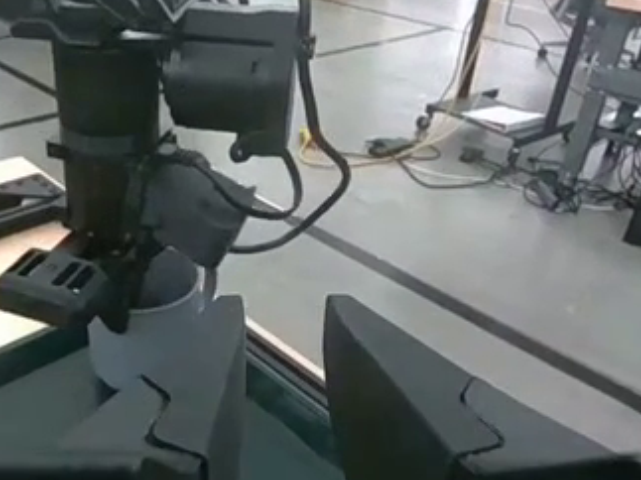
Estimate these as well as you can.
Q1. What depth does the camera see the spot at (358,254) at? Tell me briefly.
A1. 7.2 ft or so.

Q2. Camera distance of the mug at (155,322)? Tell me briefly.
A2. Looks like 1.4 ft.

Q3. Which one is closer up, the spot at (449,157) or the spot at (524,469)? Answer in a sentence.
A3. The spot at (524,469) is the nearer one.

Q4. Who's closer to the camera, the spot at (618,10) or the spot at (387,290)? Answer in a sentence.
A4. That would be the spot at (387,290).

